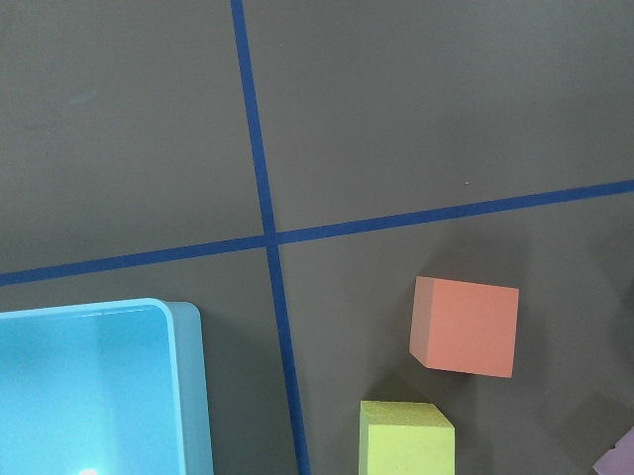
[request] How far away does pixel (257, 333) sit from the point where this was shot? Round it. Reply in plain English.
[reply] About 38 cm from the camera.
[request] Is the gap between the camera and pixel (567, 39) smaller than 70 cm?
[reply] Yes
[request] Check whether the distance from the camera to pixel (129, 58) is below 80 cm.
[reply] Yes
[request] How far is pixel (187, 131) from where the picture was taken? Round it. Reply in plain English.
[reply] Around 38 cm.
[request] distance pixel (129, 58) and pixel (257, 333)
Round it. Reply in plain English.
[reply] About 25 cm.
[request] Find the depth of pixel (82, 35). Round it. Reply in plain English.
[reply] That's 39 cm.
[request] Guess how far pixel (624, 299) is from the lens. Round it. Reply in plain English.
[reply] That's 38 cm.
